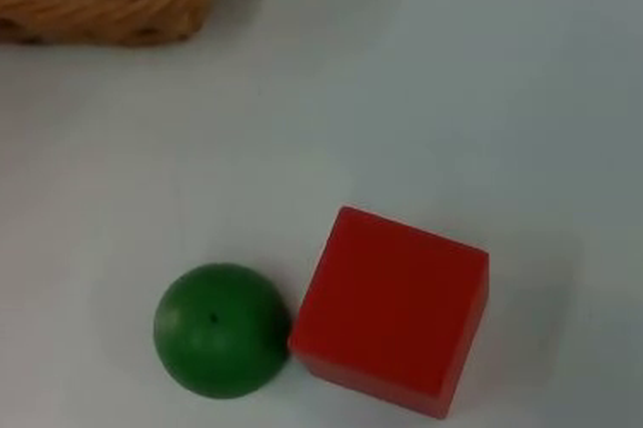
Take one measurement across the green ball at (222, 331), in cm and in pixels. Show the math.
True span ≈ 4.3 cm
Opposite edges: (222, 264), (222, 398)
Span in the image = 398 - 264 = 134 px
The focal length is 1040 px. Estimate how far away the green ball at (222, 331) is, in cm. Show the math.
Depth = focal length * true span / span in the image = 1040 * 4.3 / 134 = 33.4 cm
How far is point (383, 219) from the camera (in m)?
0.33
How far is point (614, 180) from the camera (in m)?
0.38
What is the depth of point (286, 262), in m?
0.37
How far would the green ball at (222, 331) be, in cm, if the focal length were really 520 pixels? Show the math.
Depth = focal length * true span / span in the image = 520 * 4.3 / 134 = 16.7 cm
